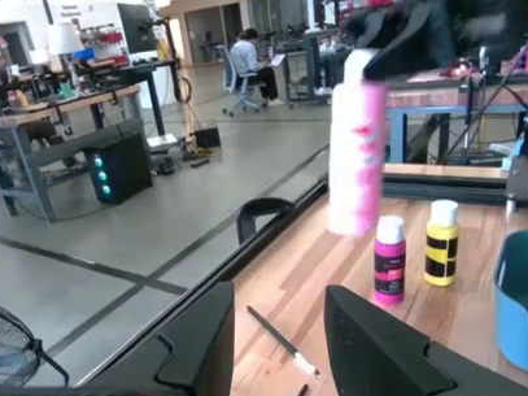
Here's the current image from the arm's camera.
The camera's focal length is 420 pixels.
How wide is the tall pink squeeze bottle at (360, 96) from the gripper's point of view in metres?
0.047

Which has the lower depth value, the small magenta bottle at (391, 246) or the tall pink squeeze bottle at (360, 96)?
tall pink squeeze bottle

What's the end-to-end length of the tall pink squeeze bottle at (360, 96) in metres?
0.166

